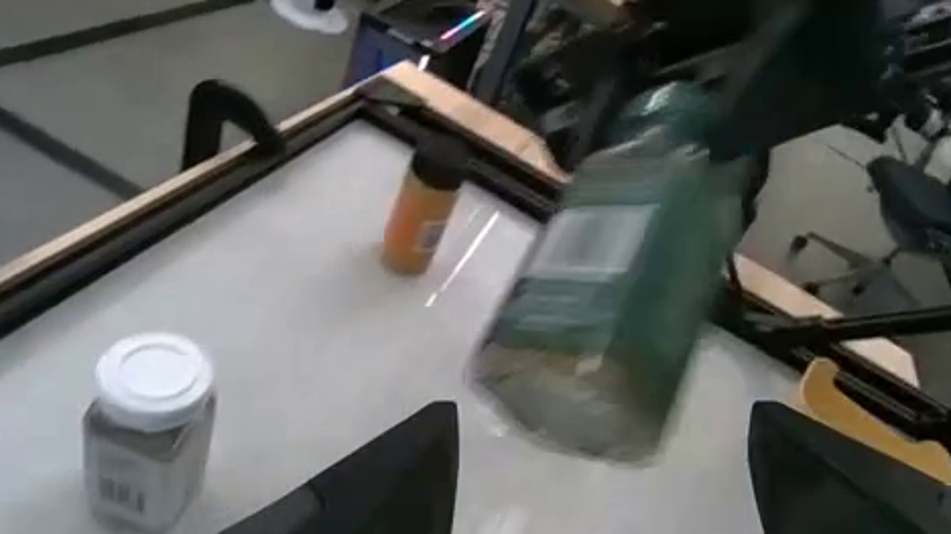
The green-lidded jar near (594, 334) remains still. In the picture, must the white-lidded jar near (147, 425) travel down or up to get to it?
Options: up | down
up
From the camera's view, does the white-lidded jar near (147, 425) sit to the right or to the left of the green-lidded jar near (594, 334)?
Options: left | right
left
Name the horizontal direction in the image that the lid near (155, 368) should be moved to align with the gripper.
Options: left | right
right
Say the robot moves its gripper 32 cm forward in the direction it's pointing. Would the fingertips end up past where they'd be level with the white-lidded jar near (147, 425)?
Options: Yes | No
Yes
